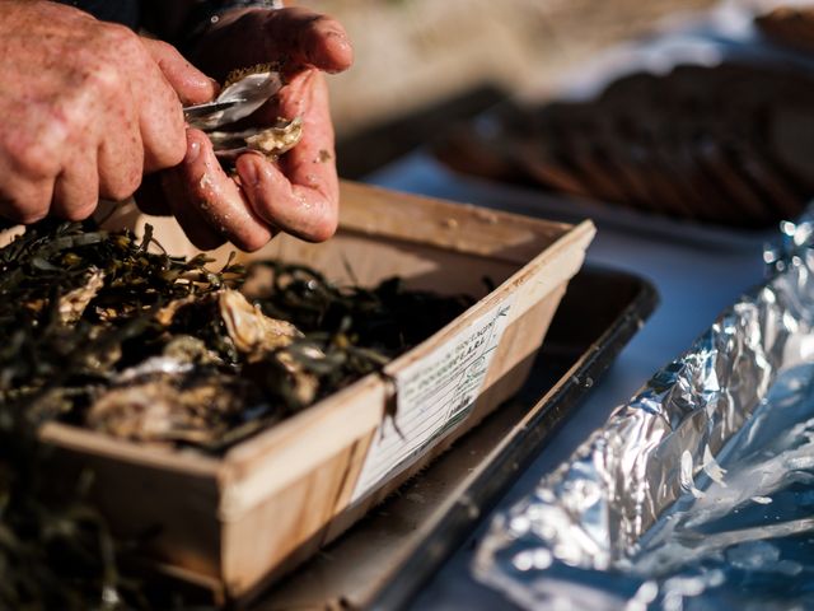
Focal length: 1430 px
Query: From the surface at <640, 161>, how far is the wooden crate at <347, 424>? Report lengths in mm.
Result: 675 mm
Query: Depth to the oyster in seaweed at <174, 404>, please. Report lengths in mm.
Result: 707 mm
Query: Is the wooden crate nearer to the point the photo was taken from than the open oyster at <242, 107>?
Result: yes
